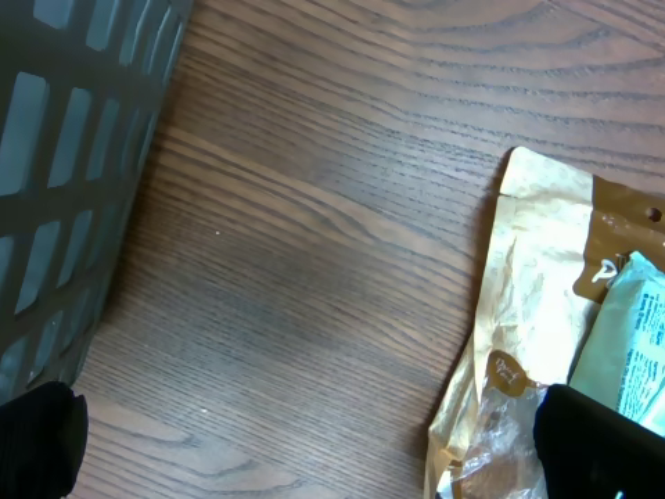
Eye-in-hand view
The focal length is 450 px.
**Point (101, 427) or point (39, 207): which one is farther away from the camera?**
point (101, 427)

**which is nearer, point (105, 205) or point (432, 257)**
point (105, 205)

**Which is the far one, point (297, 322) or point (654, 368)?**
point (297, 322)

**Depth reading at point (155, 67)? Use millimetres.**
168 mm

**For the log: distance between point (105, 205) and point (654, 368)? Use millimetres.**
235 mm

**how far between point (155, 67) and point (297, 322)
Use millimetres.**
144 mm

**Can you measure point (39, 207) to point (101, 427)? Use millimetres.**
202 mm

